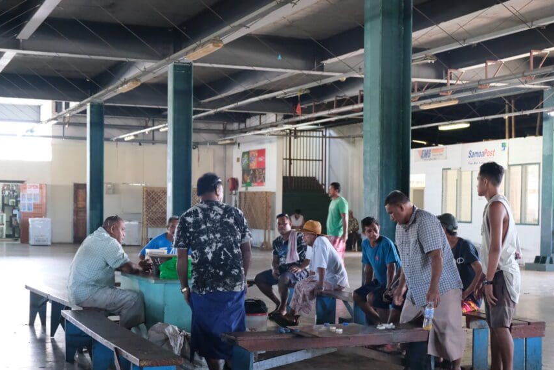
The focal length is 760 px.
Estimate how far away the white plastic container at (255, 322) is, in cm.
693.8
